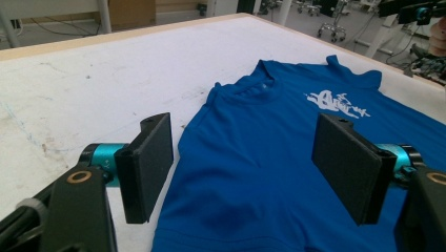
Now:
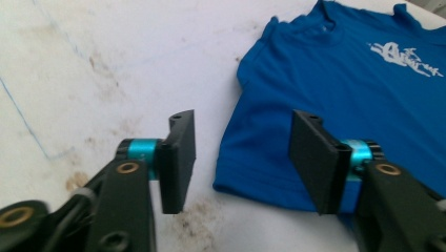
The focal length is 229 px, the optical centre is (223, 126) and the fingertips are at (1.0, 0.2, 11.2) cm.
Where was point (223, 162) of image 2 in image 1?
[161, 233]
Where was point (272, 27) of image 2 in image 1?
[215, 93]
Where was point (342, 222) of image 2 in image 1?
out of view
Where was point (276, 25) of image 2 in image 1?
[218, 90]
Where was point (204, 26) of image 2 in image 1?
[155, 98]
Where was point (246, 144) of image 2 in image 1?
[184, 212]
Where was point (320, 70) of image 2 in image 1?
[259, 127]
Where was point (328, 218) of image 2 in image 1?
out of view
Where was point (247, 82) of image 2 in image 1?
[188, 150]
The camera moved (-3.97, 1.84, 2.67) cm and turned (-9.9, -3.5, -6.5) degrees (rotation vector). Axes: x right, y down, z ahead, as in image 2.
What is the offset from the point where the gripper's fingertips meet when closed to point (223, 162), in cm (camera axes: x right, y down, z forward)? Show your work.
Match in image 1: (161, 233)
Lens distortion: small
Corrected for the turn = (161, 233) rotated by (9.9, 3.5, 6.5) degrees = (170, 181)
Disparity in x = 170 - 223 = -53 px
Pixels from centre = 170 - 223 = -53 px
Depth = (focal length * move right - pixels from centre * move ahead) / disparity = (229 * (-3.97) - (-53) * 2.67) / (-53) = (-909.13 - (-141.51)) / (-53) = -767.62 / (-53) = 14.5 cm
Right of the camera = (x - centre x) * depth / focal length = (223 - 223) * 14.5 / 229 = 0.0 cm
Down from the camera = (y - centre y) * depth / focal length = (162 - 126) * 14.5 / 229 = 2.3 cm
Offset = (right, down, depth) - fingertips = (0.0, 2.3, 14.5) - (1.0, 0.2, 11.2) = (-1.0, 2.1, 3.3) cm
Is that point where the fingertips would close? no
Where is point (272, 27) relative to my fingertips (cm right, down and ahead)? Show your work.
Match in image 1: (215, 93)
Lens distortion: small
Corrected for the turn = (215, 93) rotated by (9.9, 3.5, 6.5) degrees = (235, 51)
Disparity in x = 235 - 272 = -37 px
Pixels from centre = 235 - 223 = 12 px
Depth = (focal length * move right - pixels from centre * move ahead) / disparity = (229 * (-3.97) - 12 * 2.67) / (-37) = (-909.13 - 32.04) / (-37) = -941.17 / (-37) = 25.4 cm
Right of the camera ~ 5.6 cm
Down from the camera ~ -11.0 cm
Offset = (right, down, depth) - fingertips = (5.6, -11.0, 25.4) - (1.0, 0.2, 11.2) = (4.6, -11.2, 14.2) cm
Is that point where the fingertips would close? no
